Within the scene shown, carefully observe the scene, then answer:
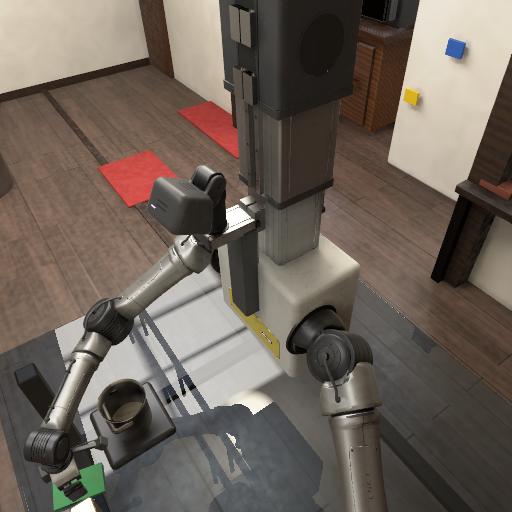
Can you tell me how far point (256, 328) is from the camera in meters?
1.059

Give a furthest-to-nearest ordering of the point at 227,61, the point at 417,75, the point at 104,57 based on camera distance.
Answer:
the point at 104,57 → the point at 417,75 → the point at 227,61

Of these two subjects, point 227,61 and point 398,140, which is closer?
point 227,61

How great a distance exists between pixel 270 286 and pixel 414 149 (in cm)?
300.3

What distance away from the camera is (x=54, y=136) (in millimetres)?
4315

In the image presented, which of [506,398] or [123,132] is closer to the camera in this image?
[506,398]

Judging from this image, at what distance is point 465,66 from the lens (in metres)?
2.867

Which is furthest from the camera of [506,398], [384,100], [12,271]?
[384,100]

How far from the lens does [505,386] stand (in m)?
2.258

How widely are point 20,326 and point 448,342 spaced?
8.073ft

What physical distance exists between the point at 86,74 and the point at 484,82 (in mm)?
4357

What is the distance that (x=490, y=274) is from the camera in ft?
8.630

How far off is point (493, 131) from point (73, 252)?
2.649 metres

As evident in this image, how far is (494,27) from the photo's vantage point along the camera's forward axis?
2.623 metres

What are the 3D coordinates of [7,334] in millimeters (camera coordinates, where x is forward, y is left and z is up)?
(2584, 1444, -456)

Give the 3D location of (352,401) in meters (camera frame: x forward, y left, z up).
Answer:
(0.796, -0.173, -0.261)

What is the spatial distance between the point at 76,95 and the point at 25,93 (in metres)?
0.575

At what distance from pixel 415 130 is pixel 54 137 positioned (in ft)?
10.821

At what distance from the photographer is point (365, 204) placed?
3.393 m

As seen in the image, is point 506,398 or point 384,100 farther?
point 384,100

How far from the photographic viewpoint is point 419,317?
2.593 m

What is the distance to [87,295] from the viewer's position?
2790mm

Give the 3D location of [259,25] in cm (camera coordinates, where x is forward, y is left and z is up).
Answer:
(59.7, -0.5, 30.9)
